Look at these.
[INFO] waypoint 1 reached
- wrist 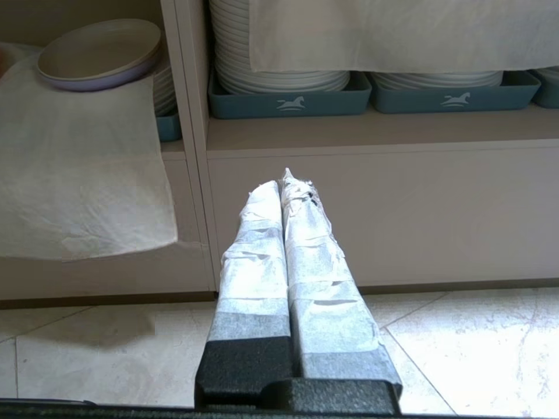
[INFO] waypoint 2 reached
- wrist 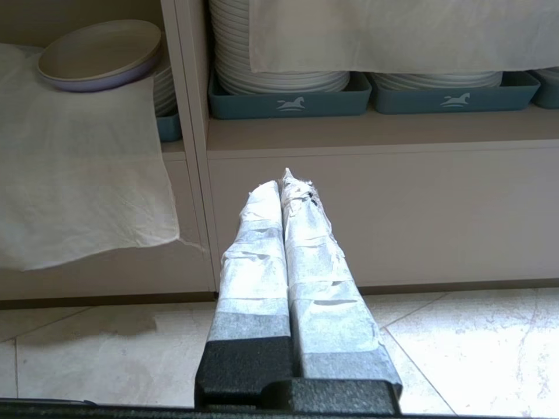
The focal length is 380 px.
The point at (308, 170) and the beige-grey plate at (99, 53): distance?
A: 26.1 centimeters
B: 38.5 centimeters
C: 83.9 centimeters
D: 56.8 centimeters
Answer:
B
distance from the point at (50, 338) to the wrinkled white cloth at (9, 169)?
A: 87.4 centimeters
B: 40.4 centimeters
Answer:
B
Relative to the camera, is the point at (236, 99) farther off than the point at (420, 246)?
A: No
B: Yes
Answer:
A
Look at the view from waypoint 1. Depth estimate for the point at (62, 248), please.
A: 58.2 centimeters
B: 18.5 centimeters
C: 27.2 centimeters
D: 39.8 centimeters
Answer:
A
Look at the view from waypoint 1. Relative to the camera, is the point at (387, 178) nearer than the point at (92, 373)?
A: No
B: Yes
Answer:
B
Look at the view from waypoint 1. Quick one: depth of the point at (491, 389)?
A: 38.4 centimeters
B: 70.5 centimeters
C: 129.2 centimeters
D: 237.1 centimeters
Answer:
B
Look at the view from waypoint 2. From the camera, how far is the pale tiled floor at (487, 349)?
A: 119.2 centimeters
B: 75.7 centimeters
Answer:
B
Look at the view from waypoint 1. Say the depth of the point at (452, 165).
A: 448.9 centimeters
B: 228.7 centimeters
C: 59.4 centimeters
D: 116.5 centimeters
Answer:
C
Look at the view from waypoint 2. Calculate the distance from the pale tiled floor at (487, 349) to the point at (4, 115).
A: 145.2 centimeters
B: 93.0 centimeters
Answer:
B
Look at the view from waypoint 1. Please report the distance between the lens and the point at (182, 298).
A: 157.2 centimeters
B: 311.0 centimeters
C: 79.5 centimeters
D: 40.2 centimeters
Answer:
C
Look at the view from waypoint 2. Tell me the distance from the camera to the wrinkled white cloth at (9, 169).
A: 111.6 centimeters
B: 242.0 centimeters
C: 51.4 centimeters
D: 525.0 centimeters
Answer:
C
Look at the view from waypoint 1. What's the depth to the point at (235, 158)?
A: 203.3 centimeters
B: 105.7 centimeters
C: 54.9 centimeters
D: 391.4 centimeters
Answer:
C
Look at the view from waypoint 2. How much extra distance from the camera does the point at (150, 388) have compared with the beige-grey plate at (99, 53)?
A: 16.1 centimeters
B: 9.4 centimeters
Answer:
B
